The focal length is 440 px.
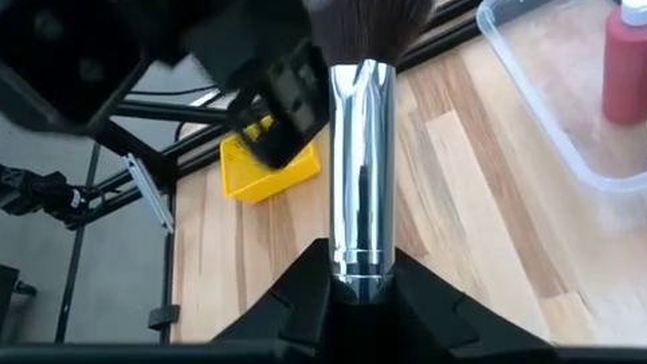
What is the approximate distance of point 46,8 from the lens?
0.130 metres

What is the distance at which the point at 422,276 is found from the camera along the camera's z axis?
8.4 centimetres

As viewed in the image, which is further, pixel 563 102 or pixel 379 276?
pixel 563 102

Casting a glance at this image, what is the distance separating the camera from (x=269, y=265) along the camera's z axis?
621 millimetres

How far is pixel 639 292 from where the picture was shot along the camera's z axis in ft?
1.348

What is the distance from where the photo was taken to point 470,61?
2.041 feet

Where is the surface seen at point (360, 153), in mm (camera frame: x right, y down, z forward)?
(7, -5, 84)

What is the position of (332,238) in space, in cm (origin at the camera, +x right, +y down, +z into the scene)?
(0.2, 1.1, 8.6)

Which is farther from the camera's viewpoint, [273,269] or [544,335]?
[273,269]

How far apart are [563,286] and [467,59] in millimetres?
337

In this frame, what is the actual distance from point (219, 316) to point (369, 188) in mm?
590

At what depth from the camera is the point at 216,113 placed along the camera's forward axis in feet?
2.279

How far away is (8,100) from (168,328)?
59.3 cm

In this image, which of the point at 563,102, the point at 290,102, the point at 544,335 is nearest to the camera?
the point at 290,102

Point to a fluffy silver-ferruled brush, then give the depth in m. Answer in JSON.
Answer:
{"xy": [361, 140], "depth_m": 0.084}

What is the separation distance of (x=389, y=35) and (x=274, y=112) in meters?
0.115

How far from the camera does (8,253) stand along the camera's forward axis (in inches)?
97.45

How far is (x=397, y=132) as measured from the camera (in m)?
0.624
